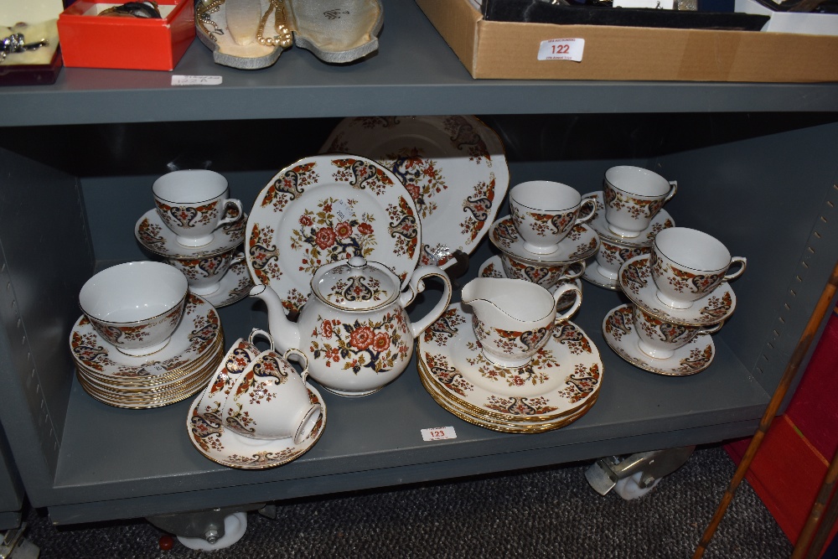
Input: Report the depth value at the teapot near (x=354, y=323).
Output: About 113.1 cm
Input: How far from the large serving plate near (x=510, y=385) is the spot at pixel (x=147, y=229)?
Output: About 49.3 cm
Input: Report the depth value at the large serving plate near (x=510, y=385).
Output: About 119.1 cm
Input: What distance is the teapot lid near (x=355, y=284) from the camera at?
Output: About 113.9 cm
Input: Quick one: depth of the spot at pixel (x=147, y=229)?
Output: About 128.3 cm
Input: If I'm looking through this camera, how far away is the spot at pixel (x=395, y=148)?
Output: About 132.1 cm
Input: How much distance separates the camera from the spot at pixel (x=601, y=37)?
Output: About 97.2 cm
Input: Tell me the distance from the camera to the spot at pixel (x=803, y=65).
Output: About 102.9 cm
